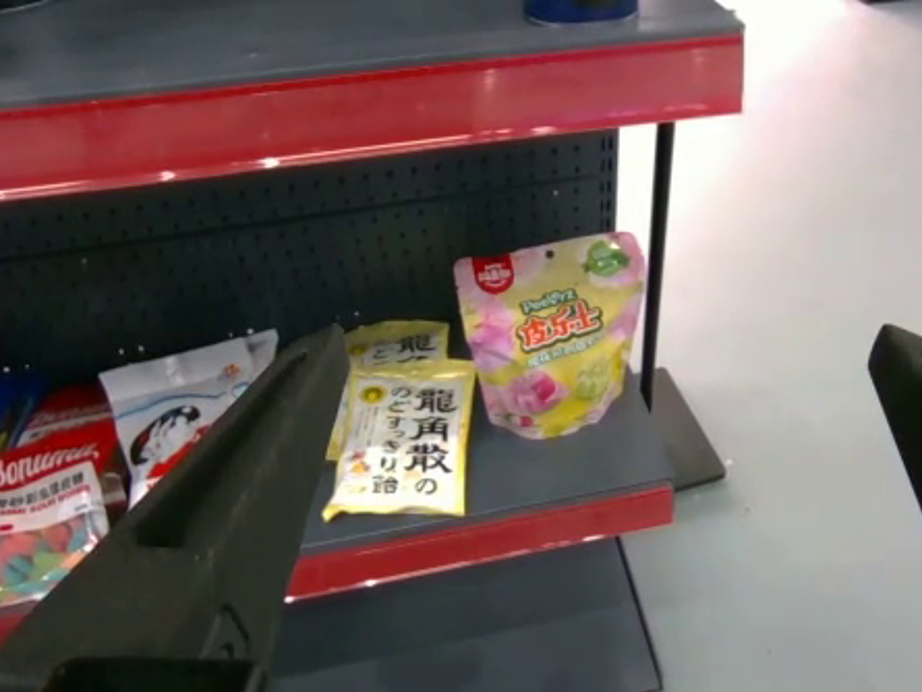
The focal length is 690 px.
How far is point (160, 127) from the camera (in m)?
0.33
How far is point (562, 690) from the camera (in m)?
0.93
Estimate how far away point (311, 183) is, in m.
0.70
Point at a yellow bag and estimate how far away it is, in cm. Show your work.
Location: (400, 475)
Endpoints: (346, 436), (466, 446)
Size in pixels = sqrt((466 - 346)^2 + (446 - 436)^2) = 120 px
Physical size ≈ 11.9 cm
Distance from the camera = focal length * physical size / size in pixels = 690 * 11.9 / 120 = 68.4 cm
